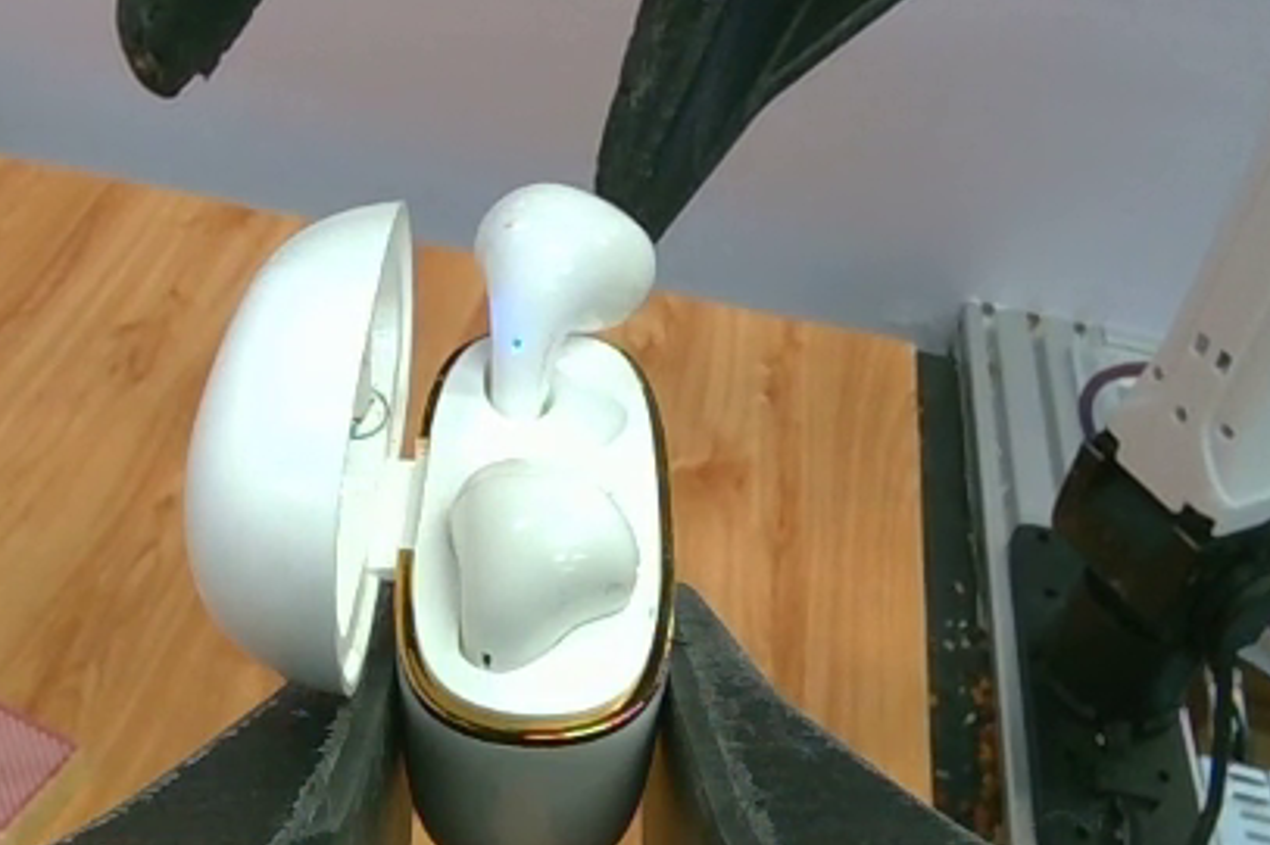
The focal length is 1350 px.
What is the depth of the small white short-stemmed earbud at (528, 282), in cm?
13.5
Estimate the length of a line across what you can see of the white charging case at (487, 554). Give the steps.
Actual size ≈ 4.7 cm
Edge pixels: (240, 307), (653, 719)
Size in the image = √((653 - 240)² + (719 - 307)²) = 583 px
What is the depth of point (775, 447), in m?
0.737
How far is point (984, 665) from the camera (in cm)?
64.2
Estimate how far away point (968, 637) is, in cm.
65.5
